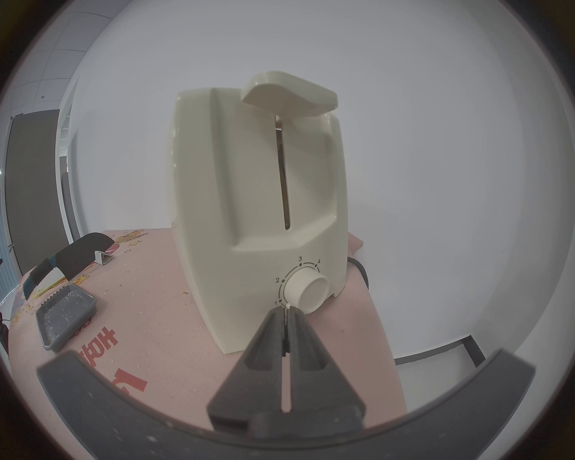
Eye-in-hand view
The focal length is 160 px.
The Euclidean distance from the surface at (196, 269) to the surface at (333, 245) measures 92mm.
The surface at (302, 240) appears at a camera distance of 95mm.
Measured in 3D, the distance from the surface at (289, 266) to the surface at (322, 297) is 33mm.
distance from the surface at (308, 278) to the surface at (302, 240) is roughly 23mm
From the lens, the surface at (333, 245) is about 115mm away.
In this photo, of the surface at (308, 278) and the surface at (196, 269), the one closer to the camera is the surface at (196, 269).
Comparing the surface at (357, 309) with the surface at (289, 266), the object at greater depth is the surface at (357, 309).
